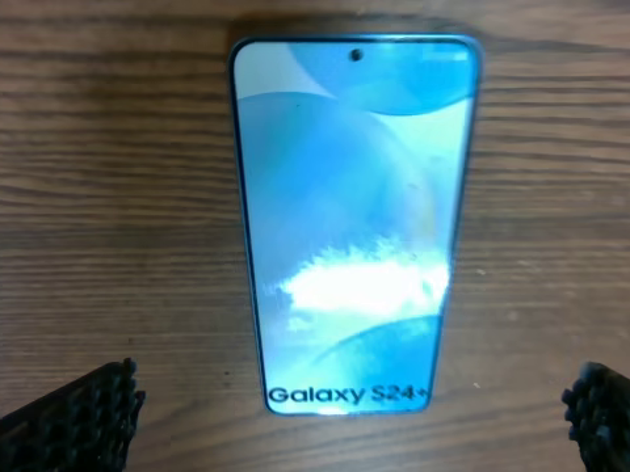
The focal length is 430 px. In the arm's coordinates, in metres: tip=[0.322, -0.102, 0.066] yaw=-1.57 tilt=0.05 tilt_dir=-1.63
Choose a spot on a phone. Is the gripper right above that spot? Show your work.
Phone: at (355, 104)
Spot straight below the gripper: (329, 254)
Offset right in the picture ≈ 0.008 m
Offset up in the picture ≈ 0.051 m
Picture right, in the arm's axes = (cos(yaw), sin(yaw)) = (cos(-1.57), sin(-1.57)) = (0.001, -1.000)
Picture up, in the arm's axes = (-sin(yaw), cos(yaw)) = (1.000, 0.001)
Move = offset right · picture right + offset up · picture up = 0.008 · (0.001, -1.000) + 0.051 · (1.000, 0.001) = (0.051, -0.008) m
Goal = tip + move = (0.322, -0.102) + (0.051, -0.008) = (0.373, -0.110) m
Distance to move = √(0.051² + (-0.008)²) = 0.052 m
Lined up (within 0.02 m)? 0.052 ≥ 0.02, so no
